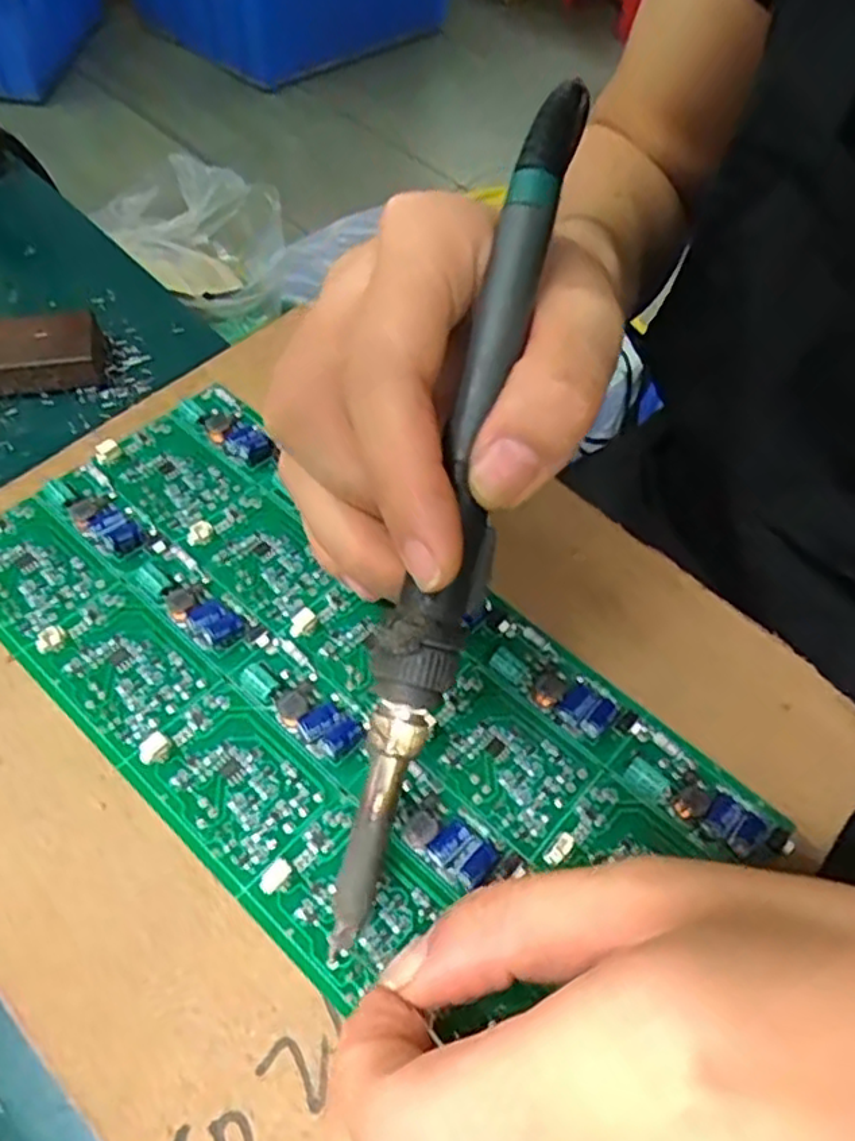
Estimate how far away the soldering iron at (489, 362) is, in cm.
17.2
